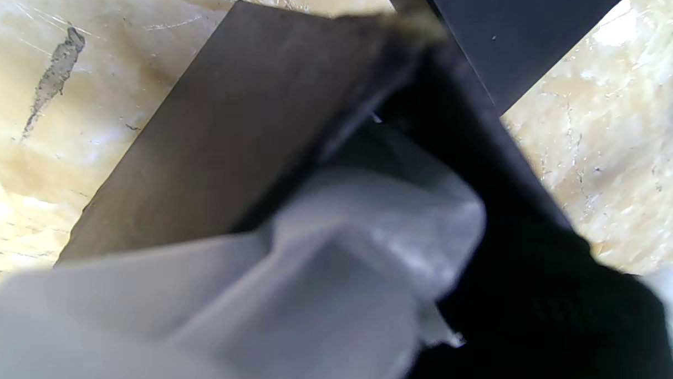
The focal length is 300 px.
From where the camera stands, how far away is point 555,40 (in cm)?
17.6

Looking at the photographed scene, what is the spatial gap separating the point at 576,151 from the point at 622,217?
181 millimetres

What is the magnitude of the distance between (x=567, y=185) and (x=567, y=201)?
27 mm

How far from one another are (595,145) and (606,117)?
28mm

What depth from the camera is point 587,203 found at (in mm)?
348

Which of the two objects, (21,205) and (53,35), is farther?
(21,205)

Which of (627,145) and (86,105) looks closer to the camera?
(86,105)

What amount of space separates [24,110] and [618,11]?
1.200 ft

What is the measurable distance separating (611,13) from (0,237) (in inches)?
16.50

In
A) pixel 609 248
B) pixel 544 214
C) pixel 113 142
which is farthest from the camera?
pixel 609 248

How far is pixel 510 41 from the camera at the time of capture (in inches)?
6.61

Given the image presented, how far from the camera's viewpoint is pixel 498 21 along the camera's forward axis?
0.159 meters

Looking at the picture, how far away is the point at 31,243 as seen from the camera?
170 millimetres

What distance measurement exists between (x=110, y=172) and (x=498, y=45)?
22.4 cm

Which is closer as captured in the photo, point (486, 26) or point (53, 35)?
point (53, 35)

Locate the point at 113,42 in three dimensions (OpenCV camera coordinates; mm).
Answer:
(-102, -67, 132)

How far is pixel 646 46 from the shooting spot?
24.7 centimetres

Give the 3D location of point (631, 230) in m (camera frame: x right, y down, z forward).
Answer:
(0.391, 0.054, 0.420)

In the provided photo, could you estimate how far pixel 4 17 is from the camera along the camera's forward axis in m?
0.115

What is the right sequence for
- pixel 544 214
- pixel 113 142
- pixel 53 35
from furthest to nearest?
pixel 113 142 → pixel 53 35 → pixel 544 214

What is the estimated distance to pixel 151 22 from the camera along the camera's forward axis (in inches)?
5.24

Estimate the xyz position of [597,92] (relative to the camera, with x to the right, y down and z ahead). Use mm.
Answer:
(212, -79, 257)

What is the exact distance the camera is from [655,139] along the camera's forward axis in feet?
1.051
